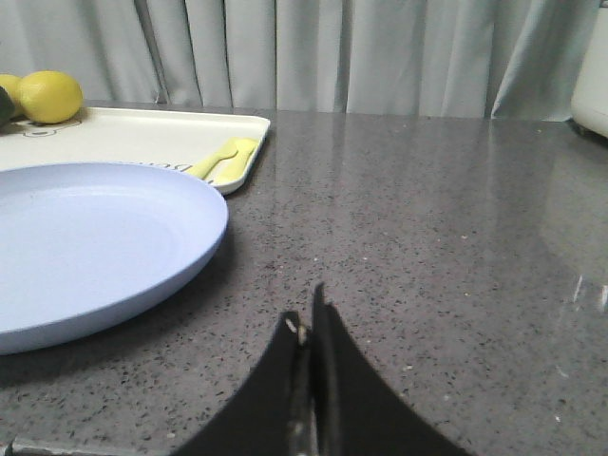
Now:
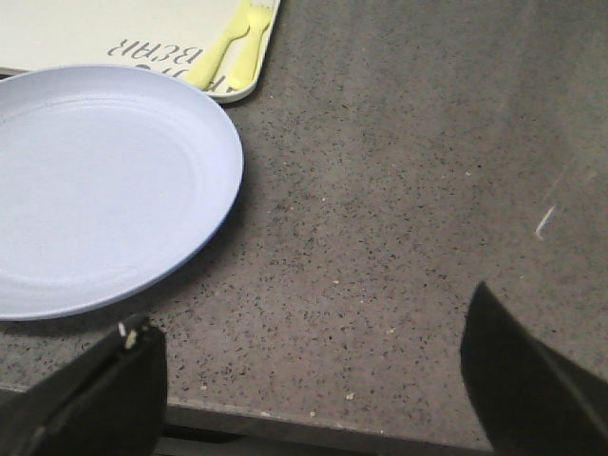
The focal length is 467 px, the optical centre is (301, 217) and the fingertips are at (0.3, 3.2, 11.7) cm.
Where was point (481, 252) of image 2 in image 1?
[496, 295]
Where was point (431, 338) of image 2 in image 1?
[459, 373]
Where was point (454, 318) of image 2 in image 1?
[482, 353]
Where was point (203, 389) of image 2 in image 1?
[170, 438]
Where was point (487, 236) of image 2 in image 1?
[499, 282]
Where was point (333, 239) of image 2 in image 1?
[330, 290]
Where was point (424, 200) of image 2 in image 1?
[423, 257]
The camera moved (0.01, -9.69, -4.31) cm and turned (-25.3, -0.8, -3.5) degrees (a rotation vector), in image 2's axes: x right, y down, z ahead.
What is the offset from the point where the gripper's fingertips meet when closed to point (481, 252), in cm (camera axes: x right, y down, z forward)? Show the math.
In image 1: (496, 295)
Lens distortion: small
Without the rotation = (496, 295) rotated by (25.3, 0.8, 3.5) degrees = (509, 97)
Shift in y = 97 - 252 = -155 px
Pixels from centre = 97 - 217 = -120 px
Depth = (focal length × move down - pixels from centre × move ahead) / shift = (467 × (-9.69) - (-120) × (-4.31)) / (-155) = (-4525.23 - 517.2) / (-155) = -5042.43 / (-155) = 32.5 cm
Right of the camera = (x - centre x) × depth / focal length = (481 - 301) × 32.5 / 467 = 12.5 cm
Down from the camera = (y - centre y) × depth / focal length = (252 - 217) × 32.5 / 467 = 2.4 cm
From the fingertips = (right, down, depth) - fingertips = (12.5, 2.4, 32.5) - (0.3, 3.2, 11.7) = (12.2, -0.8, 20.8) cm
Between the fingers? no
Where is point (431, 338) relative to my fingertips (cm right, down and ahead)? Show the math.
In image 1: (459, 373)
Lens distortion: small
Without the rotation = (459, 373) rotated by (25.3, 0.8, 3.5) degrees = (455, 170)
Shift in y = 170 - 338 = -168 px
Pixels from centre = 170 - 217 = -47 px
Depth = (focal length × move down - pixels from centre × move ahead) / shift = (467 × (-9.69) - (-47) × (-4.31)) / (-168) = (-4525.23 - 202.57) / (-168) = -4727.8 / (-168) = 28.1 cm
Right of the camera = (x - centre x) × depth / focal length = (431 - 301) × 28.1 / 467 = 7.8 cm
Down from the camera = (y - centre y) × depth / focal length = (338 - 217) × 28.1 / 467 = 7.3 cm
From the fingertips = (right, down, depth) - fingertips = (7.8, 7.3, 28.1) - (0.3, 3.2, 11.7) = (7.5, 4.1, 16.4) cm
Between the fingers? no
